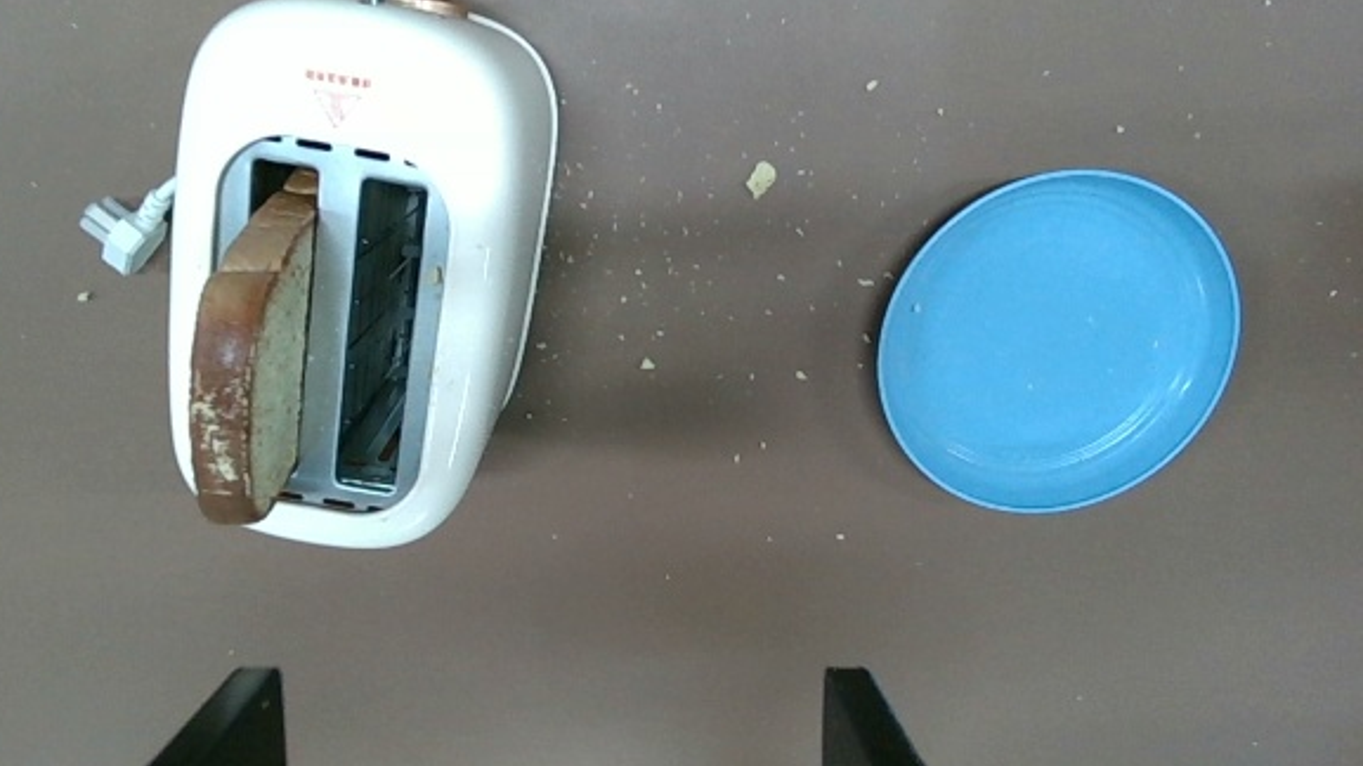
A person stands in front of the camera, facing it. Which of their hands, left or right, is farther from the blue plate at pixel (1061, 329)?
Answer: Right
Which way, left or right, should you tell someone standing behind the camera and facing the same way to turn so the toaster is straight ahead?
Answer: Left
